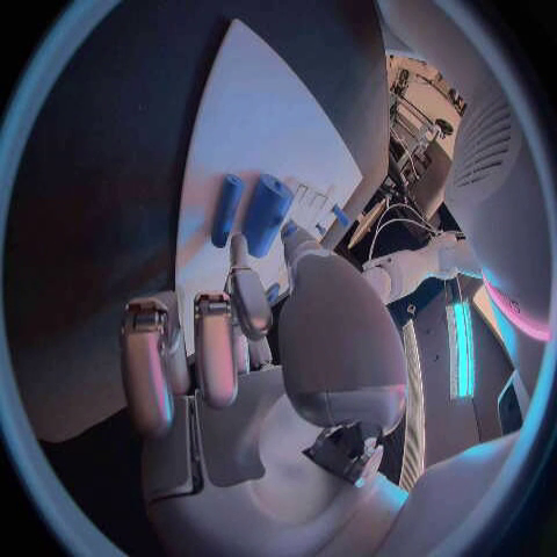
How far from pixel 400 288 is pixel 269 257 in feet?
1.23

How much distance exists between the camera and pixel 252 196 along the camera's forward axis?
0.14 m

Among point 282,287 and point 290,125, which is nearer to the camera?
point 290,125

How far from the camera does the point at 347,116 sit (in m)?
0.14

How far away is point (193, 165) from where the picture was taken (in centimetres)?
8.0

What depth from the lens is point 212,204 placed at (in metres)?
0.11

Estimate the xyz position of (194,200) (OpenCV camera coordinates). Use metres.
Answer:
(-0.057, -0.044, 0.097)

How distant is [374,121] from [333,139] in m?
0.13

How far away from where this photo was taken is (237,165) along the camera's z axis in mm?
103

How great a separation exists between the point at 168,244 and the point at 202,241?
0.100 feet

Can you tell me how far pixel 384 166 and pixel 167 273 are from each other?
0.65m

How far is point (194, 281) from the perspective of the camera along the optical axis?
156mm

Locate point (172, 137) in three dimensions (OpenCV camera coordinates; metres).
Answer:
(-0.057, -0.062, 0.062)

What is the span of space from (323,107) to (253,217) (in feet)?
0.37

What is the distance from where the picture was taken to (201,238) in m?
0.13

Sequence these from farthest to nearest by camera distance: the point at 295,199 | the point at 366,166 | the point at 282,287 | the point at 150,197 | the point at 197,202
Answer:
the point at 282,287 > the point at 366,166 > the point at 295,199 > the point at 197,202 > the point at 150,197

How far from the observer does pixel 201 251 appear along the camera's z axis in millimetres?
135

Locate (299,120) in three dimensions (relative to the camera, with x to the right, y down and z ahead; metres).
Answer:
(0.021, -0.109, 0.108)

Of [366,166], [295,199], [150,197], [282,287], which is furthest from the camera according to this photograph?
[282,287]

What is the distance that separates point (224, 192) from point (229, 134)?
32mm

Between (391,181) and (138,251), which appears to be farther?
(391,181)

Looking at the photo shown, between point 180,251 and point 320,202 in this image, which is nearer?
point 180,251

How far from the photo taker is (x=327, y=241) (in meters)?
0.52
